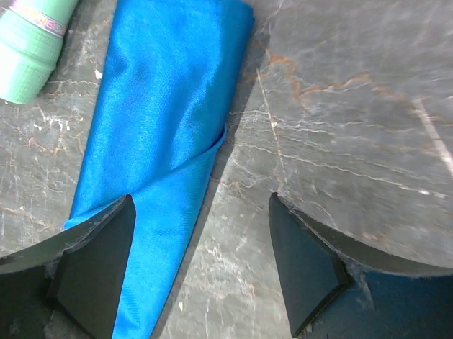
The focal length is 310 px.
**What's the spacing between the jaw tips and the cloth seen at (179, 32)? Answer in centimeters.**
10 centimeters

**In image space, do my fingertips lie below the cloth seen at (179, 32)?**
yes

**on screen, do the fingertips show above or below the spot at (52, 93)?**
below

